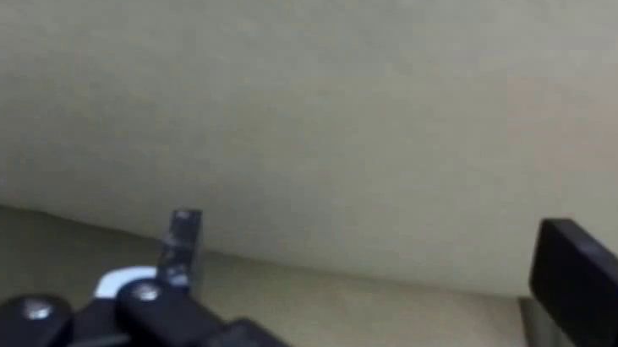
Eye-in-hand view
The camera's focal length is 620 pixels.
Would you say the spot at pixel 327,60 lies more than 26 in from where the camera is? no
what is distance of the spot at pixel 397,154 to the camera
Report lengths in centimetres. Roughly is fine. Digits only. 36
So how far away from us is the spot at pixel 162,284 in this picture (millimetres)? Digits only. 117
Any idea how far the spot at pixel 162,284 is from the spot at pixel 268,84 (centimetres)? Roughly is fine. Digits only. 19
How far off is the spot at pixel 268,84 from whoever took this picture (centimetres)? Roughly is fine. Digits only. 29
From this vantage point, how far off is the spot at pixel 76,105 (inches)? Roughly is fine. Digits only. 12
